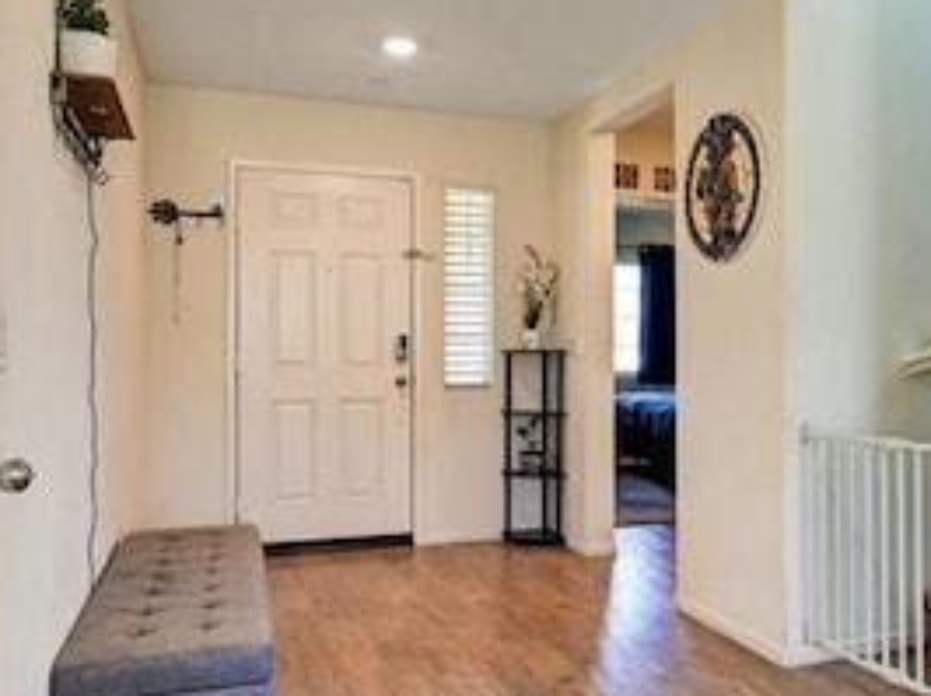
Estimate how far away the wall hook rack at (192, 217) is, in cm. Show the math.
Edge pixels: (147, 214), (227, 216)
True span: about 39.6 cm
Span in pixels = sqrt((227 - 147)^2 + (216 - 214)^2) = 80 px
Focal length: about 950 px
Depth = focal length * true span / span in pixels = 950 * 39.6 / 80 = 470.2 cm
